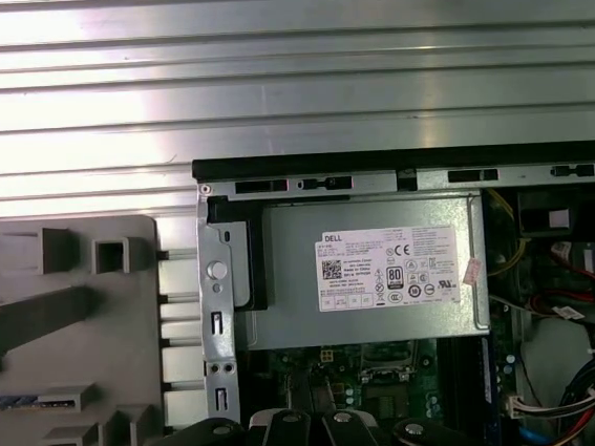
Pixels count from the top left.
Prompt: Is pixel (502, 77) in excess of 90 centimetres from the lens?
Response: No.

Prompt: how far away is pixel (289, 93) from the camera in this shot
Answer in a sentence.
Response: The camera's distance to pixel (289, 93) comes out to 38.9 centimetres.

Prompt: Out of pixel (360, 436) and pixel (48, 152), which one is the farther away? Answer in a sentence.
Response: Out of pixel (360, 436) and pixel (48, 152), the one further from the camera is pixel (48, 152).

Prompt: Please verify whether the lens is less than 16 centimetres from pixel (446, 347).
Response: No.

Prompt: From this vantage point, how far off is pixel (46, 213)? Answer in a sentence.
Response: Measured from the camera, pixel (46, 213) is 37.3 centimetres away.

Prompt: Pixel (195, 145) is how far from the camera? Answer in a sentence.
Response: The depth of pixel (195, 145) is 38.2 centimetres.

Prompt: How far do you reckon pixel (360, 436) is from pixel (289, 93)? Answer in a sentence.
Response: A string stretched from pixel (360, 436) to pixel (289, 93) would measure 33.7 centimetres.

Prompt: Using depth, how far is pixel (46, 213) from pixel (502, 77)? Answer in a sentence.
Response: The Euclidean distance from pixel (46, 213) to pixel (502, 77) measures 44.7 centimetres.

